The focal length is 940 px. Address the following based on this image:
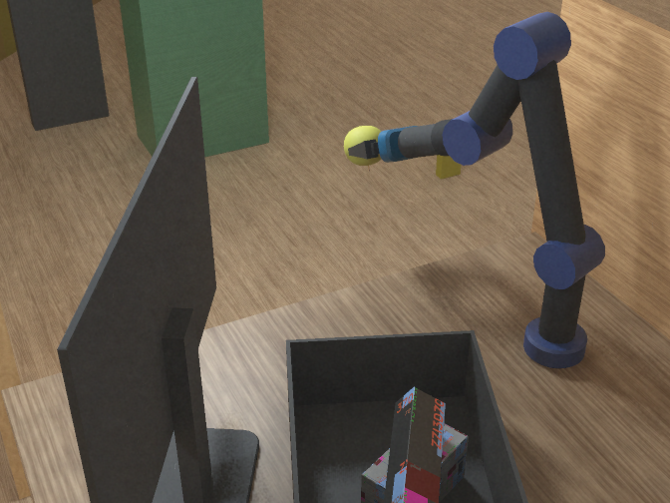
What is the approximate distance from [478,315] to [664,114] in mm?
422

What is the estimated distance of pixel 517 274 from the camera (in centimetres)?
161.6

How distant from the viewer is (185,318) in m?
1.065

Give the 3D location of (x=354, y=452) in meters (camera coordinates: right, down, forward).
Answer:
(0.026, 0.271, 1.270)

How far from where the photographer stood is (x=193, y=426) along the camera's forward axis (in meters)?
1.109

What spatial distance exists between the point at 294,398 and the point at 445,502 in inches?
10.49

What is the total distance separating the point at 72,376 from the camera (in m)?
0.756

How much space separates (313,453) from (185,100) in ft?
1.636

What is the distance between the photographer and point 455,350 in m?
1.311

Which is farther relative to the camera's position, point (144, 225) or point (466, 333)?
point (466, 333)

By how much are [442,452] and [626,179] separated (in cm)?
56.9

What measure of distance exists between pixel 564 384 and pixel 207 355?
1.765ft

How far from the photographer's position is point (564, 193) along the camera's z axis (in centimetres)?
129.2

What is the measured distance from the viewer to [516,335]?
4.853 ft

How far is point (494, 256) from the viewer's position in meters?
1.661

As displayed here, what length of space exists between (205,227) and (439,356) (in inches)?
14.57

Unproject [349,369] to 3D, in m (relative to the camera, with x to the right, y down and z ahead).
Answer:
(0.020, 0.165, 1.315)

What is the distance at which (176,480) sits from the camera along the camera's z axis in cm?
122.1

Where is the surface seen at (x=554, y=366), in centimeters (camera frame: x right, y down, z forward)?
(33.0, 17.3, 140.8)
